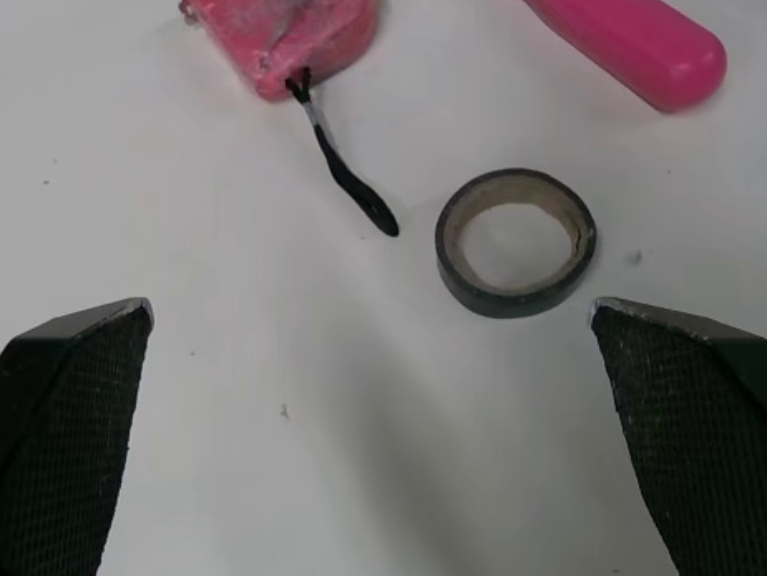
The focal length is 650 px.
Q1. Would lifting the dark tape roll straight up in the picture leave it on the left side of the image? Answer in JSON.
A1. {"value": "no"}

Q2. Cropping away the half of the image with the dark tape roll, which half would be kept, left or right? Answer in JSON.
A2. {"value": "left"}

